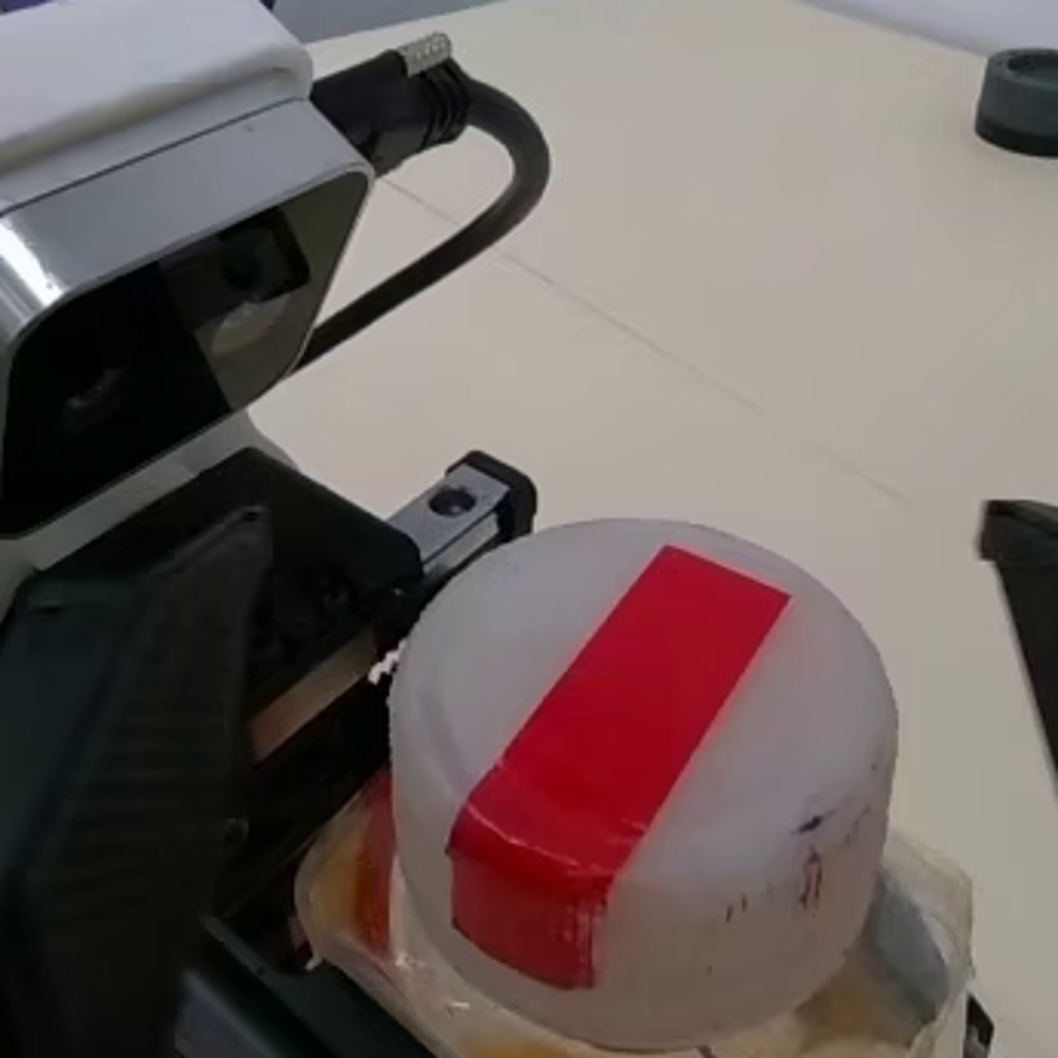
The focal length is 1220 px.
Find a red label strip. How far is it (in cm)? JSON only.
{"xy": [550, 826], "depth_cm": 9.1}
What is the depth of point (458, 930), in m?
0.099
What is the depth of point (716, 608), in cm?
10.6
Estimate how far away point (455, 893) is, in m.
0.097
